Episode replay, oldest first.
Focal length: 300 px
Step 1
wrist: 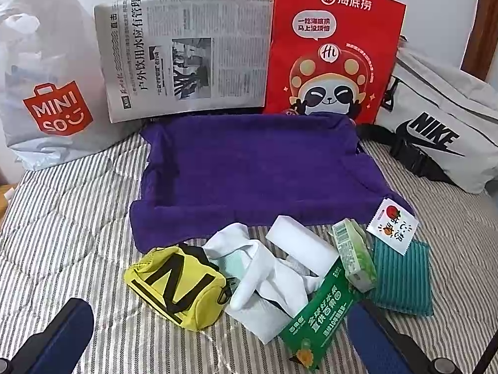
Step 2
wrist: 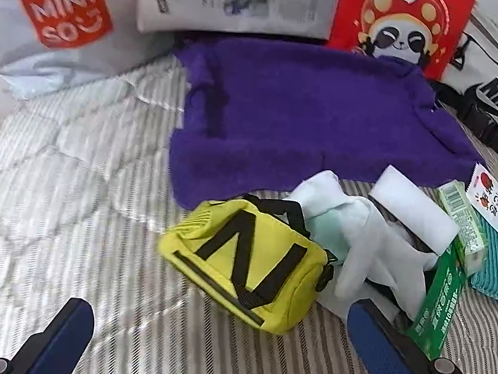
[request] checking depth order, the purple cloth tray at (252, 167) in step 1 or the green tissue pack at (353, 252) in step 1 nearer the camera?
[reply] the green tissue pack
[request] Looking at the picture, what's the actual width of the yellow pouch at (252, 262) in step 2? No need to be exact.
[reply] ~4 inches
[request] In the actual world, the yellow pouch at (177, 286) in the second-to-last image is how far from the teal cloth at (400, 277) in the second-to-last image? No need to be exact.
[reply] ~10 inches
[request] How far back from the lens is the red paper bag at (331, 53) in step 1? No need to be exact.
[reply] ~17 inches
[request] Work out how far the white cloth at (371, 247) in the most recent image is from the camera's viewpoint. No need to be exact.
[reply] ~7 inches
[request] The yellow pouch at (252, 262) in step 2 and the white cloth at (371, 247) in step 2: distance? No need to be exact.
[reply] ~3 inches
